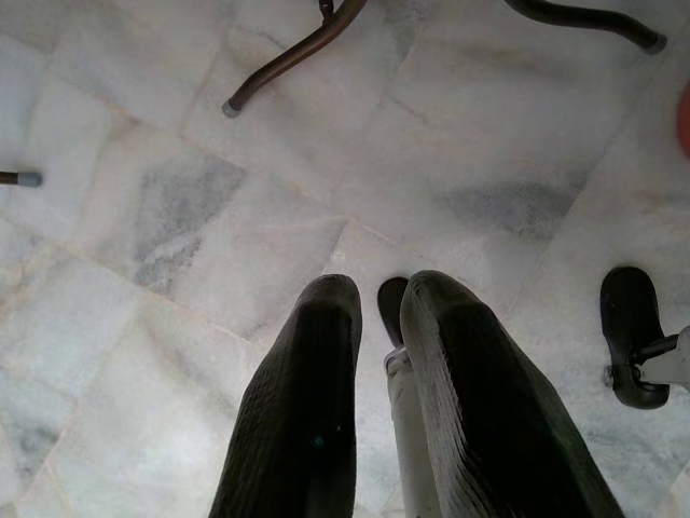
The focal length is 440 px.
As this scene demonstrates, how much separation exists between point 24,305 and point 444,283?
2.900 feet

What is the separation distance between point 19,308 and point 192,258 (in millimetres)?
332

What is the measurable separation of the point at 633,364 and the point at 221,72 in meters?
0.73

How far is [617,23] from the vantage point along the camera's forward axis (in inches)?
21.27

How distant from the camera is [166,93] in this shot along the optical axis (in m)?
0.71

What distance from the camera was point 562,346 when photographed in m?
0.63

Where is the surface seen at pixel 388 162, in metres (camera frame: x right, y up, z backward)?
(0.062, 0.144, -0.660)

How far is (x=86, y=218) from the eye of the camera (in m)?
0.73

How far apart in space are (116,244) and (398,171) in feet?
1.57

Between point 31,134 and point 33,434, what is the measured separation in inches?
20.37

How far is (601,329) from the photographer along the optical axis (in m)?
0.62

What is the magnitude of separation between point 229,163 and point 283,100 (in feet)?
0.43

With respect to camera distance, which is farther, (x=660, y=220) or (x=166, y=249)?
(x=166, y=249)

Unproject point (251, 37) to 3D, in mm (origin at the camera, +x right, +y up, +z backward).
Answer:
(-152, 350, -689)

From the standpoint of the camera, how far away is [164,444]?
2.335ft

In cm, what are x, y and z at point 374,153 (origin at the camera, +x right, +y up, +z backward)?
(4.1, 15.8, -66.3)

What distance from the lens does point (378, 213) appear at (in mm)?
662

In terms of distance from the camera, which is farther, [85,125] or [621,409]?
[85,125]

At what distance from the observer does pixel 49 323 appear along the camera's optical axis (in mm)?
743

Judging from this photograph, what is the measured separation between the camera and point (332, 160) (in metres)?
0.67
